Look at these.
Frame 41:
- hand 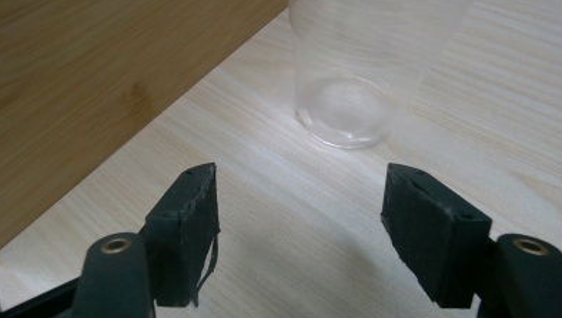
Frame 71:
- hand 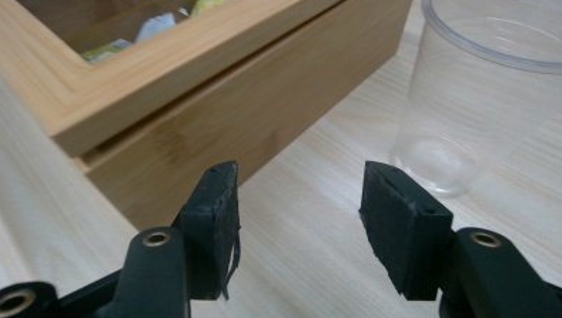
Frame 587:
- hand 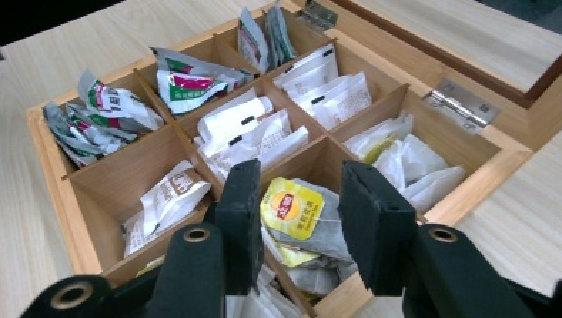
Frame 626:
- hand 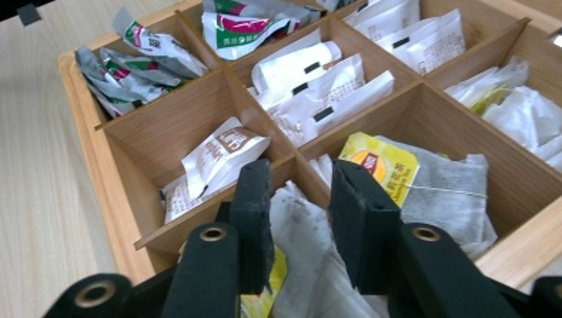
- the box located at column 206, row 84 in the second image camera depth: 12.3 centimetres
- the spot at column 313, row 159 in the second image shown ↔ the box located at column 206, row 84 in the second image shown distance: 9.1 centimetres
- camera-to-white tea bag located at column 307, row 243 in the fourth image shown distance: 10.5 centimetres
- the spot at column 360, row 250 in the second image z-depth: 15.7 centimetres
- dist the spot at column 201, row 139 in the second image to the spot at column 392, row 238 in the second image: 8.9 centimetres
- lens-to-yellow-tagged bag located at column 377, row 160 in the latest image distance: 13.5 centimetres
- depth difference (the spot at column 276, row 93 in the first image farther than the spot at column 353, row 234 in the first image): 4.2 centimetres
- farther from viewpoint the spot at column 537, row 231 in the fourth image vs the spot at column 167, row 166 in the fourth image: the spot at column 167, row 166 in the fourth image
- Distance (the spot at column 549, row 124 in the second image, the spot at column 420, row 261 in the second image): 19.8 centimetres
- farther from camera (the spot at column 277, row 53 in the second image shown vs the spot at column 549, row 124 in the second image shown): the spot at column 549, row 124 in the second image shown
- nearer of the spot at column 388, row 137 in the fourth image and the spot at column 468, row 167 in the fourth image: the spot at column 468, row 167 in the fourth image
